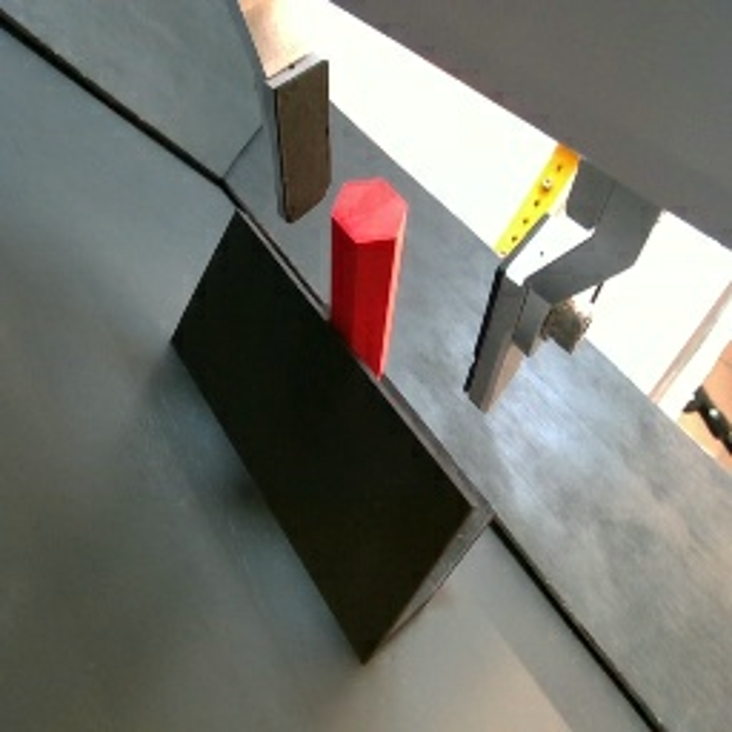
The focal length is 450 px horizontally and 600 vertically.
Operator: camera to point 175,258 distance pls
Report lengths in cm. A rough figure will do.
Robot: The depth is 25 centimeters.
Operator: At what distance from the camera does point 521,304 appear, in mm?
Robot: It's roughly 102 millimeters from the lens.
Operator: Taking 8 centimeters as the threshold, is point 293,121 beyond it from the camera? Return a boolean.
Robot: True
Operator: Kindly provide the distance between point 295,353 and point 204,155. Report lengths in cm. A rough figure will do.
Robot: Roughly 39 centimeters.
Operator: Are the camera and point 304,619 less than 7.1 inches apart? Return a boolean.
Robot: True
